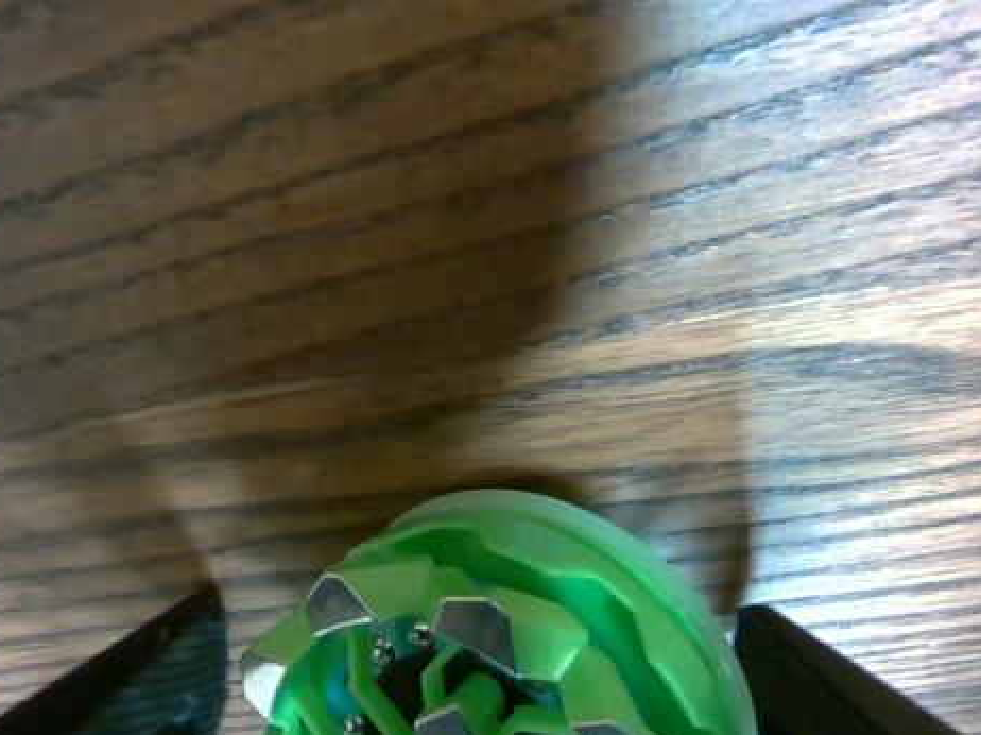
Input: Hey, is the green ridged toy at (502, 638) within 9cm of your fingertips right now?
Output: yep
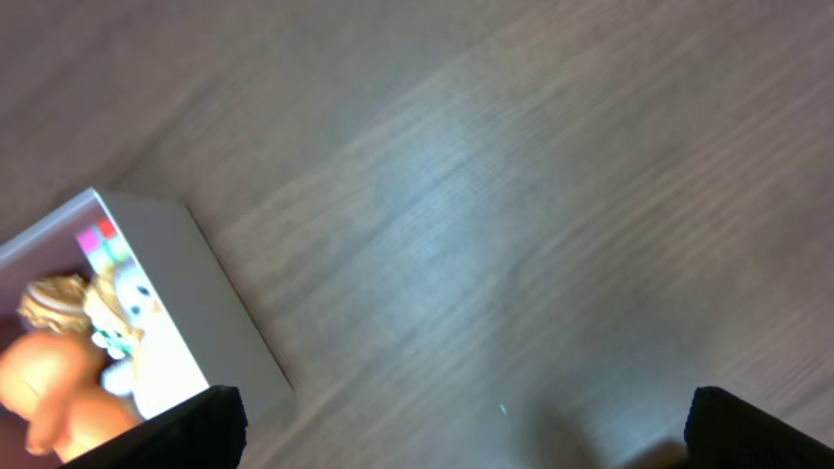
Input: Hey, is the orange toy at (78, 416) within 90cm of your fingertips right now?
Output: yep
